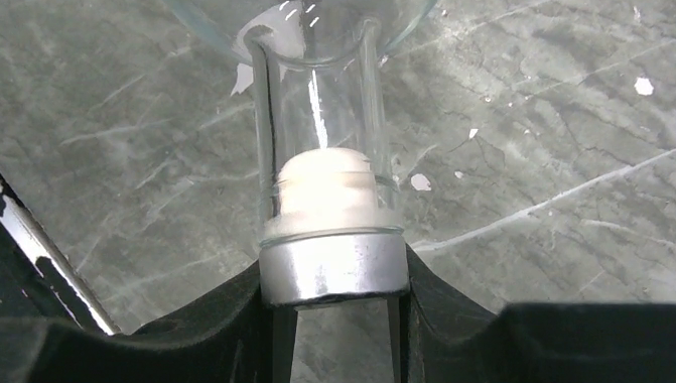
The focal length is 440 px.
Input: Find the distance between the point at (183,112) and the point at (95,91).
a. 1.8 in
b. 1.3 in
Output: a
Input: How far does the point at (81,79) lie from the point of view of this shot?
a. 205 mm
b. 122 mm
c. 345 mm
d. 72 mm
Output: a
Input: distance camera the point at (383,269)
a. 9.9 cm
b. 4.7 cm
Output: a
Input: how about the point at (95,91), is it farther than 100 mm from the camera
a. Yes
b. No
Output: a
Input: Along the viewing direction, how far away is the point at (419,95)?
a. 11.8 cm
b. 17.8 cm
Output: b
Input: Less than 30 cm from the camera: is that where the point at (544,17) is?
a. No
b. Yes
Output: b
